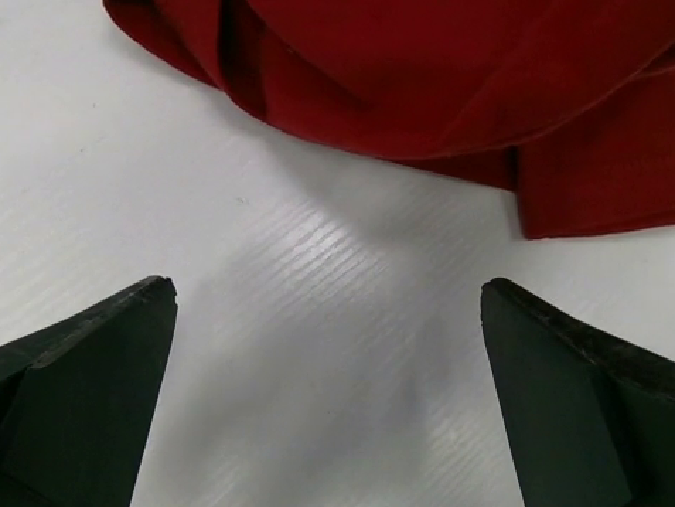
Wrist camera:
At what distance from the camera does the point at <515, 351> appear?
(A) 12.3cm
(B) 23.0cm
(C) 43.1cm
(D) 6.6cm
(A)
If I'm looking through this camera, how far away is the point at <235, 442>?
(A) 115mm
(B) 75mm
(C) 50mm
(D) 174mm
(D)
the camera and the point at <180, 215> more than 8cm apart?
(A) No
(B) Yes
(B)
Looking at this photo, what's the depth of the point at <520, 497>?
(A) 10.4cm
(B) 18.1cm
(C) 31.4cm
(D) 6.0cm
(B)
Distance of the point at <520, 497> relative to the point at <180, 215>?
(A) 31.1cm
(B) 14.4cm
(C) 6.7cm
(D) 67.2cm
(B)
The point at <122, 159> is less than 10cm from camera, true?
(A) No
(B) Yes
(A)
